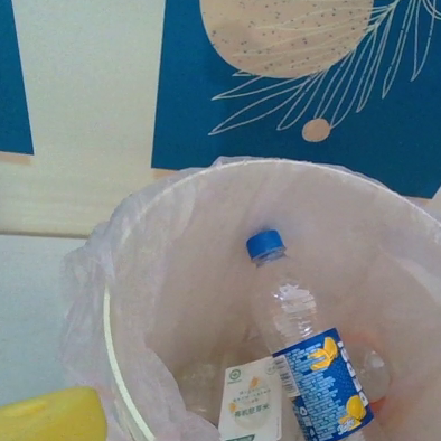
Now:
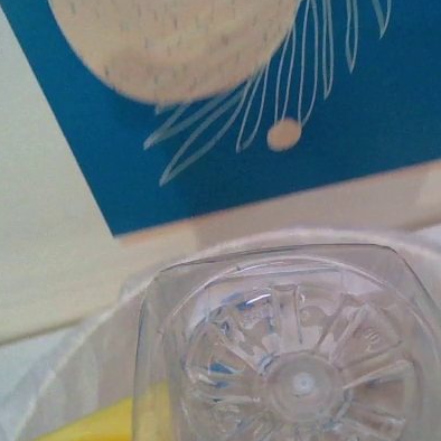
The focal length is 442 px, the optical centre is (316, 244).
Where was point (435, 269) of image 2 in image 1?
[425, 221]
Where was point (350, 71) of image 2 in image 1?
[382, 98]
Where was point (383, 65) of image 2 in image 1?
[405, 103]
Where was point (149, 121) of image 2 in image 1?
[226, 80]
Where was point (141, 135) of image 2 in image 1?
[215, 90]
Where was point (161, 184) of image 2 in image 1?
[211, 133]
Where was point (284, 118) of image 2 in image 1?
[322, 117]
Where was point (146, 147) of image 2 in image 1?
[213, 99]
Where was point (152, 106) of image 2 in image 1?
[234, 69]
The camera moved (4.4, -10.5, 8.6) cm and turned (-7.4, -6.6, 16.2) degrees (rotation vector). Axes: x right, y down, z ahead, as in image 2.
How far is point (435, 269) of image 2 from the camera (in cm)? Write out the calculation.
Match in image 1: (425, 221)
Lens distortion: small
Without the rotation = (425, 221) rotated by (7.4, 6.6, -16.2) degrees = (463, 123)
Disparity in y = 123 - 269 = -146 px
Pixels from centre = 123 - 244 = -121 px
Depth = (focal length × move down - pixels from centre × move ahead) / disparity = (442 × (-10.5) - (-121) × 8.6) / (-146) = (-4641 - (-1040.6)) / (-146) = -3600.4 / (-146) = 24.7 cm
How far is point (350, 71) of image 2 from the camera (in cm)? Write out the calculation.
Match in image 1: (382, 98)
Lens distortion: small
Without the rotation = (382, 98) rotated by (7.4, 6.6, -16.2) degrees = (384, 7)
Disparity in y = 7 - 71 = -64 px
Pixels from centre = 7 - 244 = -237 px
Depth = (focal length × move down - pixels from centre × move ahead) / disparity = (442 × (-10.5) - (-237) × 8.6) / (-64) = (-4641 - (-2038.2)) / (-64) = -2602.8 / (-64) = 40.7 cm
